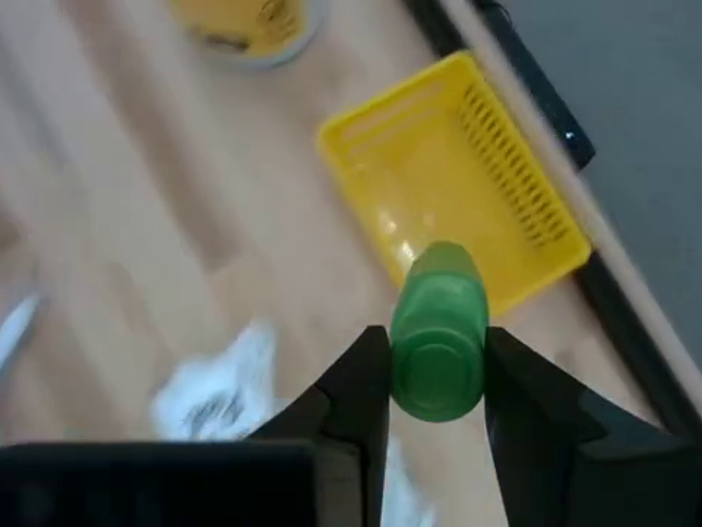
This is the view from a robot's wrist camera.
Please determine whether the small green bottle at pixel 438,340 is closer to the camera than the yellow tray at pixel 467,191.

yes

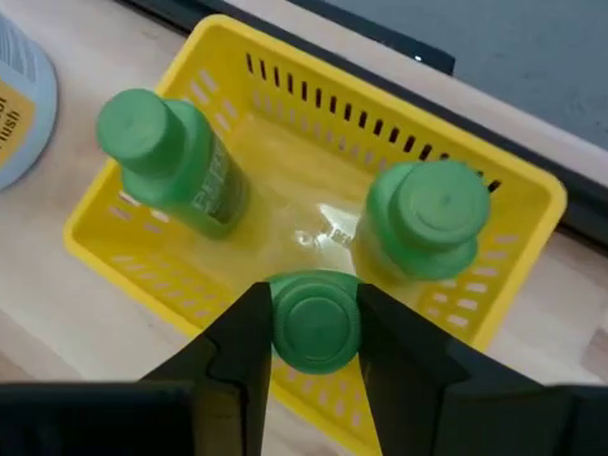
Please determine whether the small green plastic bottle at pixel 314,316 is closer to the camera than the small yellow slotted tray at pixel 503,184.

yes

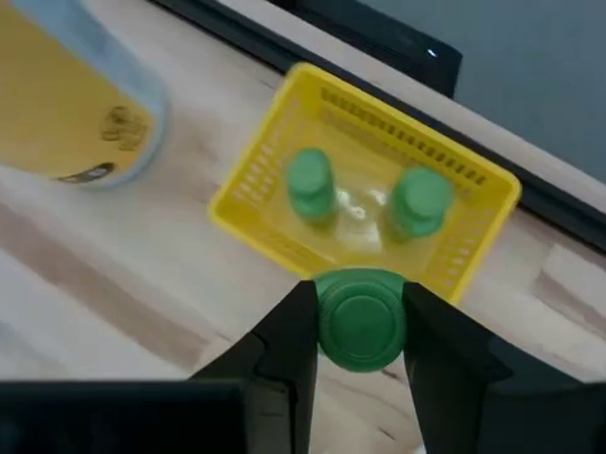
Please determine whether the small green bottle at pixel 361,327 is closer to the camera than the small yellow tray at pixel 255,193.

yes

